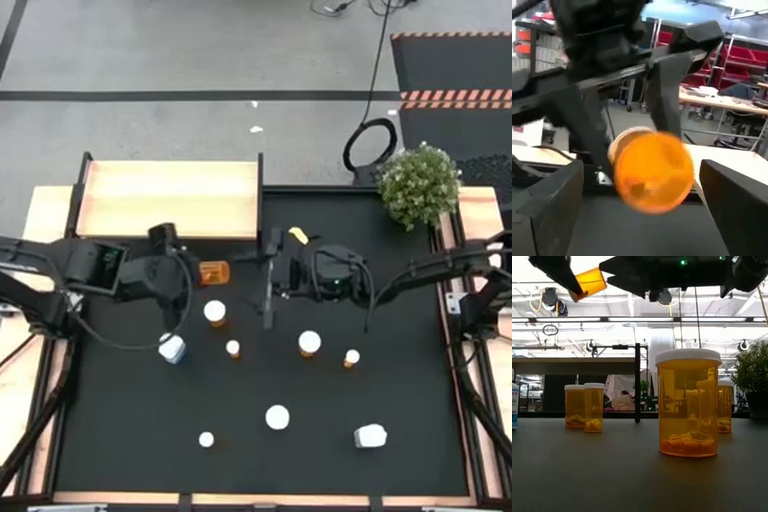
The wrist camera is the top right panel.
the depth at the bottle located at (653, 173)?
The bottle located at (653, 173) sits about 11.6 cm away.
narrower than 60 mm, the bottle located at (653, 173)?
Yes
